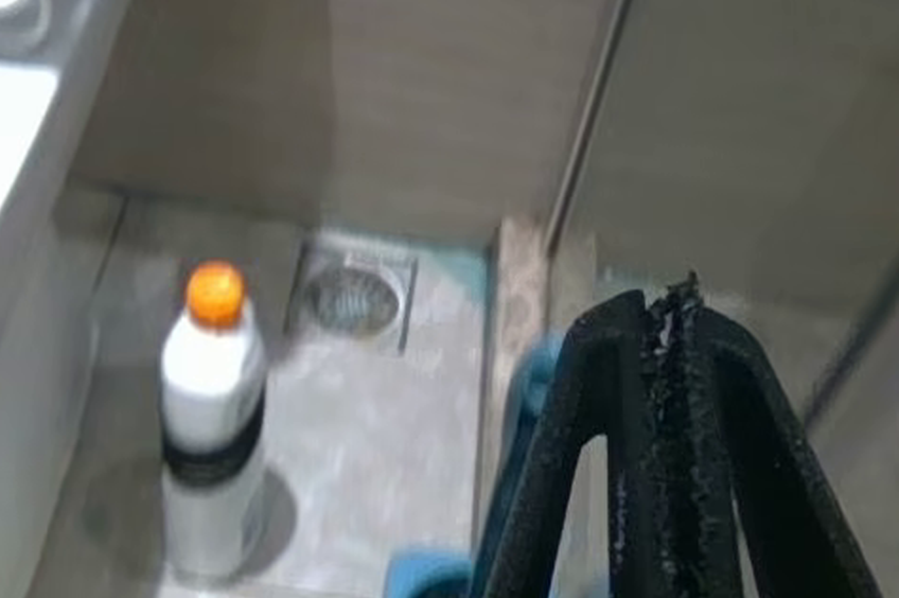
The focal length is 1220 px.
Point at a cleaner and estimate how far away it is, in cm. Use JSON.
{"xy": [216, 339], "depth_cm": 69.7}
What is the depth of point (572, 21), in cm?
89.7
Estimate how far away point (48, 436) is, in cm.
81.6
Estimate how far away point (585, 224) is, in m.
0.971
